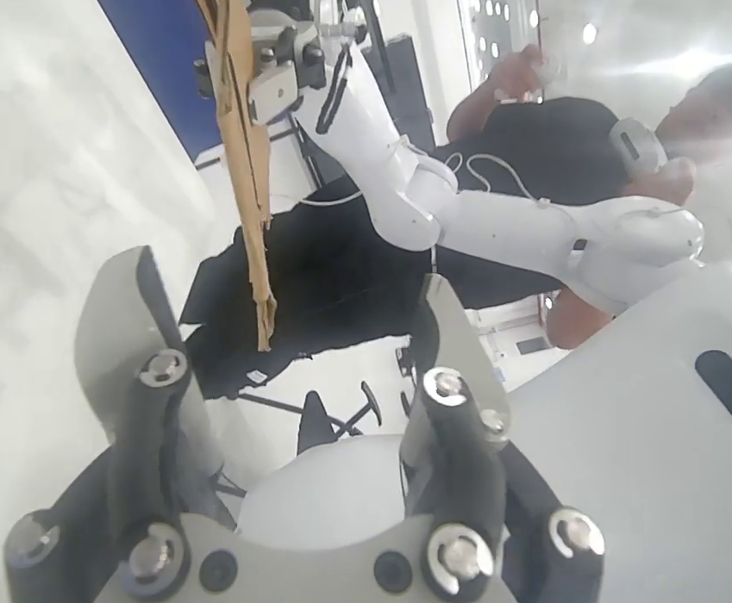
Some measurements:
[request] Estimate how far from the lens the spot at (3, 74) is. In inches, please.
[reply] approx. 11.7 inches
[request] Could you check if the spot at (467, 368) is closer to the camera than 6 inches?
[reply] yes
[request] What's the distance to the spot at (648, 51) from the camera position in inches?
[reply] approx. 188.9 inches
[request] Is the spot at (360, 233) less than 60 inches away from where the picture was taken?
[reply] yes
[request] So how far away from us is the spot at (652, 345) in this picture in inches?
[reply] approx. 14.4 inches
[request] What depth does the camera see the spot at (680, 293) at in inches?
[reply] approx. 14.9 inches
[request] Measure how far the spot at (652, 345) and the spot at (648, 51) are from each other. In inches, please.
[reply] approx. 239.4 inches
[request] Say the depth of the spot at (611, 77). In inches, please.
[reply] approx. 211.2 inches
